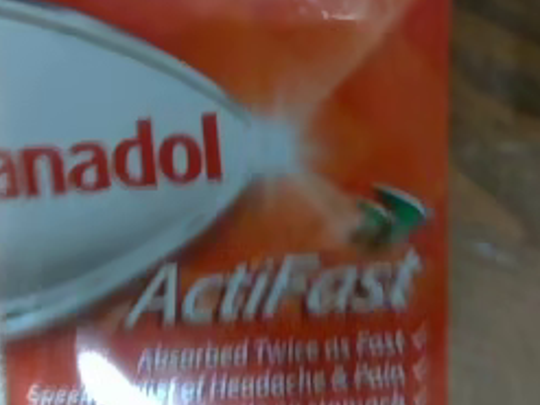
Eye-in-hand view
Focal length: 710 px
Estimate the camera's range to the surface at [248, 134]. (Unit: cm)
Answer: around 9.3 cm
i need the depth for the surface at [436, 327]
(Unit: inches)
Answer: around 4.1 in
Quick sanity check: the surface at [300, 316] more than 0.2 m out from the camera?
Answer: no
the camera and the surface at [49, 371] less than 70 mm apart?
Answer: no
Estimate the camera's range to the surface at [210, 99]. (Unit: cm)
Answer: around 9.2 cm
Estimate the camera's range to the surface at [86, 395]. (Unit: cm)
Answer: around 10.4 cm
